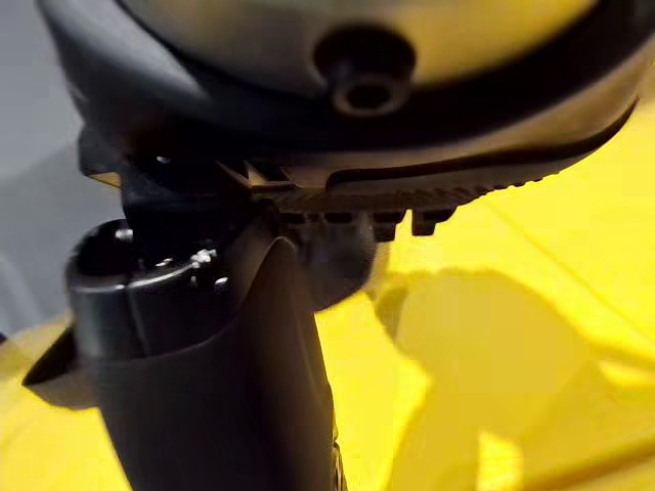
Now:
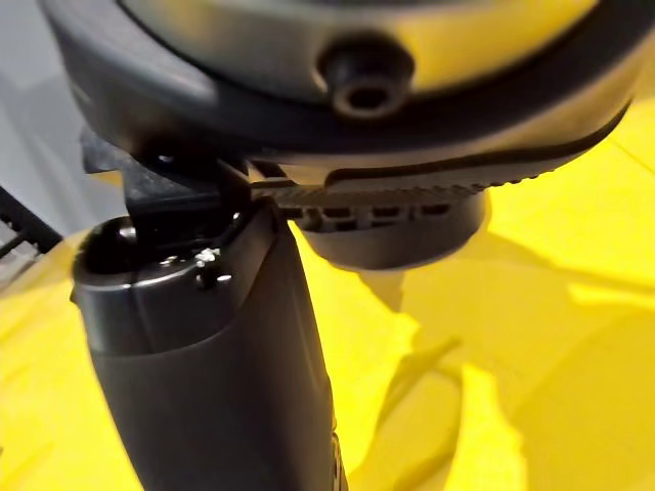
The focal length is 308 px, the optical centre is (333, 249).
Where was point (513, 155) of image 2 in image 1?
on the gripper
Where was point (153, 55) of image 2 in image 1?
moved
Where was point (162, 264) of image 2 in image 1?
on the gripper
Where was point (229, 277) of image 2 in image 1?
on the gripper
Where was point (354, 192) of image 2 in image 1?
on the gripper
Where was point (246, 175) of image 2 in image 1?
on the gripper
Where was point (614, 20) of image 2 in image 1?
on the gripper
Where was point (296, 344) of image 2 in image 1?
on the gripper
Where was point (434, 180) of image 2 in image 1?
on the gripper
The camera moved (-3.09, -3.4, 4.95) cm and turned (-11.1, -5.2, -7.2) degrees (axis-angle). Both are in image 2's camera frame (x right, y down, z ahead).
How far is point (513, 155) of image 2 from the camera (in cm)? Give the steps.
In image 1: it moves with the camera, so can't triangulate
Depth ≈ 6.5 cm
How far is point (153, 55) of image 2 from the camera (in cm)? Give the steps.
In image 1: it moved, so can't triangulate
Depth ≈ 5.3 cm
